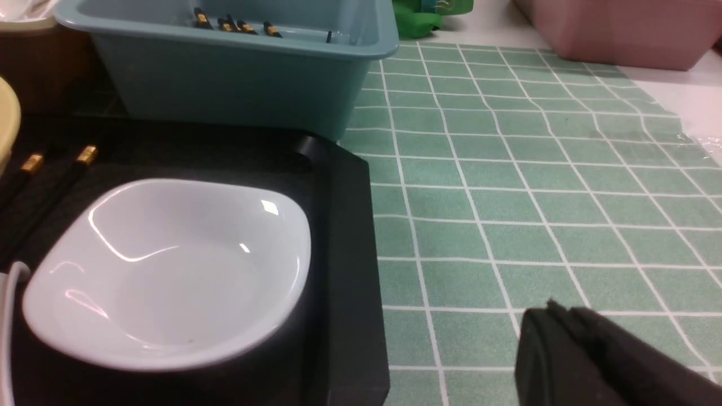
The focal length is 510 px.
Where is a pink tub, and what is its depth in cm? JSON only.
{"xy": [620, 27], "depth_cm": 59.8}
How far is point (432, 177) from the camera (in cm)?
40.3
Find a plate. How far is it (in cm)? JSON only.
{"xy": [169, 265], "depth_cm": 29.4}
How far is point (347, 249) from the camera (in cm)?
28.3
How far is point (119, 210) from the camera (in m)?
0.29
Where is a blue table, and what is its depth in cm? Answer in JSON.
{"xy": [508, 197], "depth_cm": 39.1}
